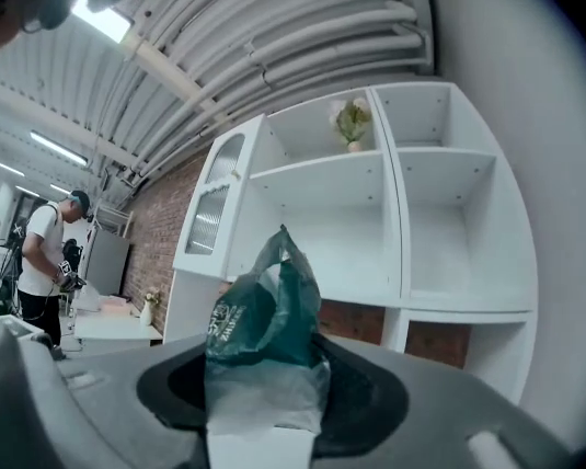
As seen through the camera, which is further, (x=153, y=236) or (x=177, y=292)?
(x=153, y=236)

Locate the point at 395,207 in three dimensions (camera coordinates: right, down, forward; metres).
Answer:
(0.208, -0.056, 0.312)

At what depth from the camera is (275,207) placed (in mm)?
680

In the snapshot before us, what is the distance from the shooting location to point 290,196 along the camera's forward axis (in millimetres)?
598

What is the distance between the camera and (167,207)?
1.561 meters

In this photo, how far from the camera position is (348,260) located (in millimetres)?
543

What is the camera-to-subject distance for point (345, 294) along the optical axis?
0.966ft

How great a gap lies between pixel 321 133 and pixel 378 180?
1.233 ft

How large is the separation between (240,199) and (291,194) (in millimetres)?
185

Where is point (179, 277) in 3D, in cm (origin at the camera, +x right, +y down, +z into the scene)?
(-44.6, 16.6, 54.4)

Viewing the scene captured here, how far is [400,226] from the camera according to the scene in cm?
29.9

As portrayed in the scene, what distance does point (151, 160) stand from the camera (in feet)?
5.940

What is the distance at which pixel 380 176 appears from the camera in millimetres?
432

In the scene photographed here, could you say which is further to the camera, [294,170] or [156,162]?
[156,162]

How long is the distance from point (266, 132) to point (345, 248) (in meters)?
0.558

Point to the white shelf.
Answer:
(328,167)

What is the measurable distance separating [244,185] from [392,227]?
43.0cm

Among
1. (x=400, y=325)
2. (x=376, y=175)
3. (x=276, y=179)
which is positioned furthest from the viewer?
(x=276, y=179)
